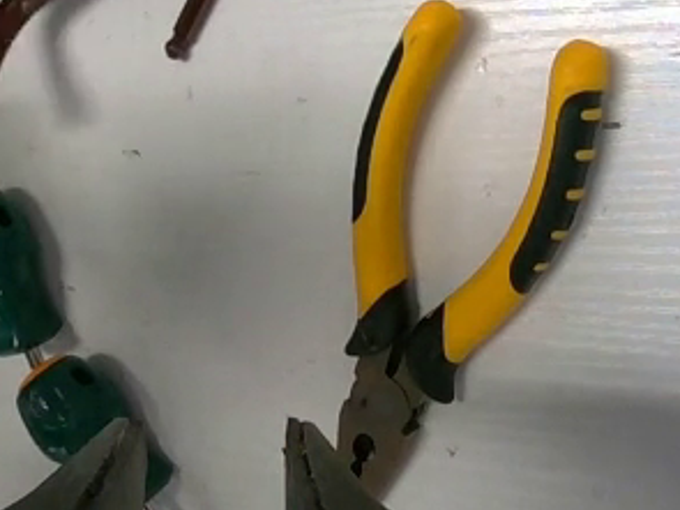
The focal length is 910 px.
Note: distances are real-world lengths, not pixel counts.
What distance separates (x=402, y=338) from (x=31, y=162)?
0.524 feet

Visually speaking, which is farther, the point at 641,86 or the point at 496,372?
the point at 496,372

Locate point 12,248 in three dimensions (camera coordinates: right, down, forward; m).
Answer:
(-0.116, -0.003, 0.312)

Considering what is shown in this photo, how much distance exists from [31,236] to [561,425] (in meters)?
0.196

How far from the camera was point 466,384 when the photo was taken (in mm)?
252

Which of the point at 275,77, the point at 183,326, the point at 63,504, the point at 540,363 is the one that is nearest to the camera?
the point at 63,504

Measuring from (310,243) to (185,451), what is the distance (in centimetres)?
9.4

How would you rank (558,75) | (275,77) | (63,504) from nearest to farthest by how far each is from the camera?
(63,504)
(558,75)
(275,77)

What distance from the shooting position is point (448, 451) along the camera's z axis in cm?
25.9

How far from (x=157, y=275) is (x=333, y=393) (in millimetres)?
75

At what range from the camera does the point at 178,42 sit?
0.275m

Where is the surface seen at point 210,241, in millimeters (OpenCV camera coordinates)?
(-42, -4, 289)

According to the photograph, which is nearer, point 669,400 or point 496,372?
point 669,400

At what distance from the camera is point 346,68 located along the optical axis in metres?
0.255

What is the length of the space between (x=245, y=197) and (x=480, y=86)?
0.265 feet

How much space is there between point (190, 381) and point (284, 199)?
0.076 meters

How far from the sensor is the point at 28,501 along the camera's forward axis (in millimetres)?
97

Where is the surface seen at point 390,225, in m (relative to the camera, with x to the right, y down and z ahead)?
(0.013, -0.008, 0.245)

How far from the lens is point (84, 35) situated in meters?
0.301

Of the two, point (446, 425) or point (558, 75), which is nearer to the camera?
point (558, 75)

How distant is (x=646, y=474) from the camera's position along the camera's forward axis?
0.232 meters

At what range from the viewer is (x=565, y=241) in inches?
9.15

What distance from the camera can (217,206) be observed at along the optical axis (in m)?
0.285
